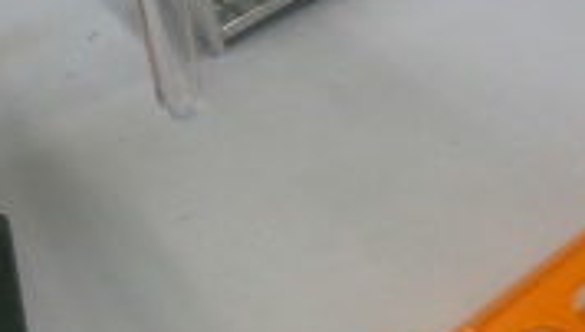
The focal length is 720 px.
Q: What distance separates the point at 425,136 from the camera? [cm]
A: It's about 30.0 cm away.
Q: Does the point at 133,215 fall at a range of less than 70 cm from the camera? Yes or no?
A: Yes.
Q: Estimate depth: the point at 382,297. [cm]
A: It's 23.8 cm away.
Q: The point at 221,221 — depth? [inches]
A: 11.1 in.
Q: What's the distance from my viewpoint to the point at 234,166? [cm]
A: The camera is 30.9 cm from the point at 234,166.
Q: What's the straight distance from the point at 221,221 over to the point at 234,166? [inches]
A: I get 1.3 in.
